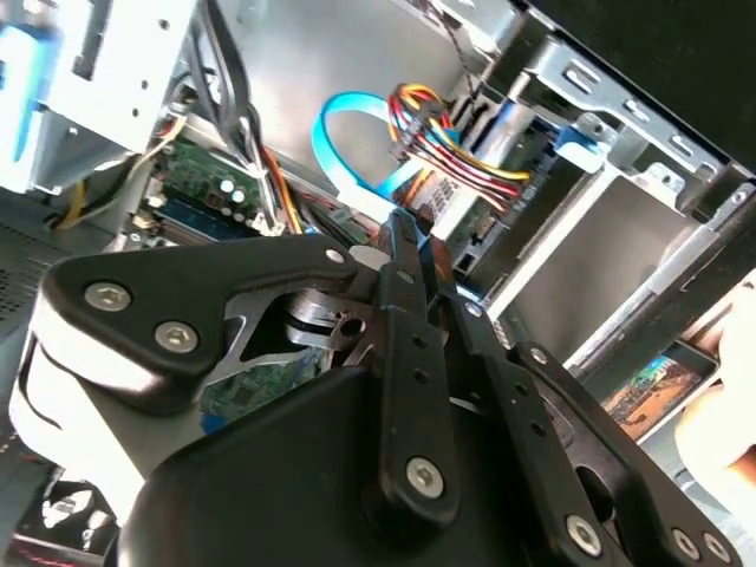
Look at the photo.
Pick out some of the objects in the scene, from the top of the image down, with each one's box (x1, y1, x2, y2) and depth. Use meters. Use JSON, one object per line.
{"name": "black cable bundle", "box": [189, 0, 282, 227], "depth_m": 0.217}
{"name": "multicolored wire bundle", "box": [387, 84, 529, 213], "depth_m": 0.167}
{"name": "green circuit board", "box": [162, 141, 260, 210], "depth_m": 0.315}

